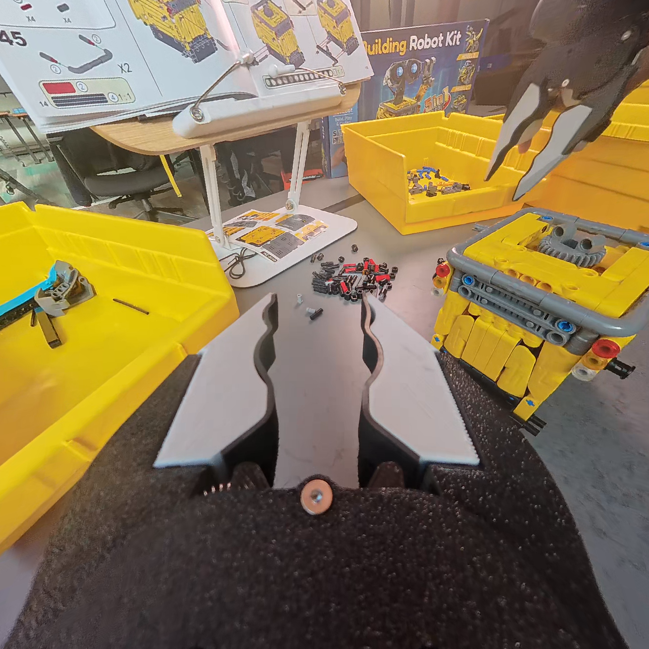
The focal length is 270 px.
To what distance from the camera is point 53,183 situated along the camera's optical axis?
3.05 meters

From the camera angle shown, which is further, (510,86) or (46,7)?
(510,86)

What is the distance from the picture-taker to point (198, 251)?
22.0cm

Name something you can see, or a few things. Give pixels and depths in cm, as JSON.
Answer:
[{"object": "bare grey bench", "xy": [316, 386], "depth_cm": 22.0}, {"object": "yellow bin", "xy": [116, 351], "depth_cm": 25.9}, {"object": "thin black rod", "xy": [130, 306], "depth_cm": 30.6}, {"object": "yellow model", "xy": [520, 316], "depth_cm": 14.3}, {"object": "booklet stand", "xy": [256, 109], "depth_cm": 25.6}]

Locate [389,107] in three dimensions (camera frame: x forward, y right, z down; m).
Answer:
(0.549, 0.132, -0.437)

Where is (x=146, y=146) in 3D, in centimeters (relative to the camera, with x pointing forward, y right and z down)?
(22.3, -14.6, -14.6)

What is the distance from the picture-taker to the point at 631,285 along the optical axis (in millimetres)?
122

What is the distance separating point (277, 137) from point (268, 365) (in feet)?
8.22

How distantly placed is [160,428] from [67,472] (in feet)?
0.46

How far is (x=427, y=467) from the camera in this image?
0.204 feet

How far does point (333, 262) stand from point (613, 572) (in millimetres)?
319

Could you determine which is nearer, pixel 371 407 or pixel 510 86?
pixel 371 407

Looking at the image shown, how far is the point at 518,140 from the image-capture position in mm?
342

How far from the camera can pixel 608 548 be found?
5.36 inches

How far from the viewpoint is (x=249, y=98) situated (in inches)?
9.90

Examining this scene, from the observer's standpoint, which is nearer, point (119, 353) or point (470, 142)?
point (119, 353)

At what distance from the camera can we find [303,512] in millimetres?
50

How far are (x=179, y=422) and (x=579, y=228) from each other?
23.5cm
